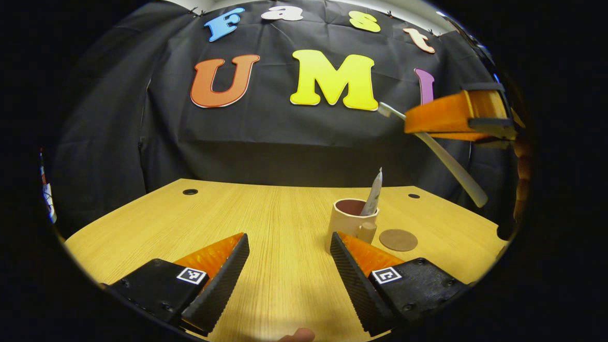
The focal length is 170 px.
Q: Depth to pixel (212, 74), please. Measure in mm. Digits only.
A: 476
Q: From where the camera is, is pixel (203, 71) the more distant one compared to pixel (278, 240)? Write 1 for yes and 0 for no.
A: 1
Q: Compared with pixel (221, 56), is pixel (241, 287) farther from the camera? Write 1 for yes and 0 for no.
A: 0
Q: Let me know the depth of pixel (341, 63). Measure in mm. Digits only.
A: 492
